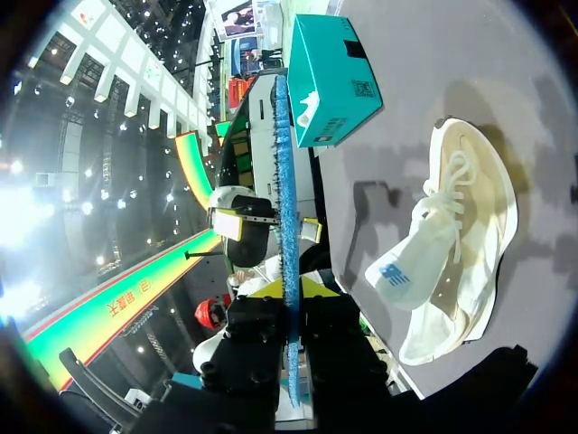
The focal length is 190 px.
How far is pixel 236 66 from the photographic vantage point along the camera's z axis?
5.307 m

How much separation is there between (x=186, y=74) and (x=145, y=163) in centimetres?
456.3

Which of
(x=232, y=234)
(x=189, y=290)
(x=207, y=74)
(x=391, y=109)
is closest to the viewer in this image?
(x=232, y=234)

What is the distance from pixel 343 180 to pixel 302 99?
0.352 m

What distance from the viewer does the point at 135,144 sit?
158.99 inches

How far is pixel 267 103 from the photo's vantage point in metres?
2.498

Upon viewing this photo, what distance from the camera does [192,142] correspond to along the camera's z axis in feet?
19.092

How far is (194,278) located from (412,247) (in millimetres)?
7027

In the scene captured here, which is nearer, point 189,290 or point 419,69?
point 419,69

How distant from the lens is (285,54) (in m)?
3.866

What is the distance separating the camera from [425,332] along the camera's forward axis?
0.158 meters

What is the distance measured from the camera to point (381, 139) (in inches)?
14.29

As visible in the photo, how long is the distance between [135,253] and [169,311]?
215.0 cm

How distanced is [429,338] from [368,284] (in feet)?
1.308

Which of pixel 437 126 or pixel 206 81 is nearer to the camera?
pixel 437 126

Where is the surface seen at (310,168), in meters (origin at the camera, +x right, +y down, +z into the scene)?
(0.240, -0.551, 2.644)

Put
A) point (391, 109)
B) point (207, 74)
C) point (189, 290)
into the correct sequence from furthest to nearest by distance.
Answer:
point (207, 74)
point (189, 290)
point (391, 109)

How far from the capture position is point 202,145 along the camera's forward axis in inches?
240.64

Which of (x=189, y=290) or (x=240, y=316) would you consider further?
(x=189, y=290)

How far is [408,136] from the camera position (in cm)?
27.2

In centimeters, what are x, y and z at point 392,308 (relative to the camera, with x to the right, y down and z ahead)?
(24.8, 25.2, 38.3)

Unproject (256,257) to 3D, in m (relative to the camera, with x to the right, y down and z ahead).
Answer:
(-0.055, 0.075, 0.283)

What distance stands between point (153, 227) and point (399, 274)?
20.775 feet
